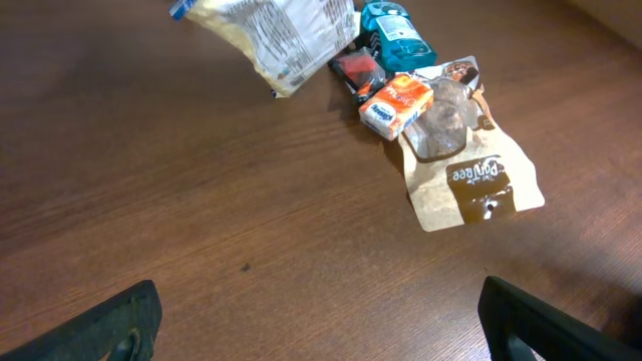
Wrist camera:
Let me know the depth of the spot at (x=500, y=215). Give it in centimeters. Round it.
Roughly 35 cm.
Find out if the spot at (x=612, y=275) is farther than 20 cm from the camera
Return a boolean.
True
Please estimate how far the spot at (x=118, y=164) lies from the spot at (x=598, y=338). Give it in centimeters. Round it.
Roughly 35 cm.
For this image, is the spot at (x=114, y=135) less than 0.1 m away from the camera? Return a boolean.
False
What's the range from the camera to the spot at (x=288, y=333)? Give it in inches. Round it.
Roughly 10 in.
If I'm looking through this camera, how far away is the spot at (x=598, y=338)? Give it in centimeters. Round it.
Roughly 6 cm.
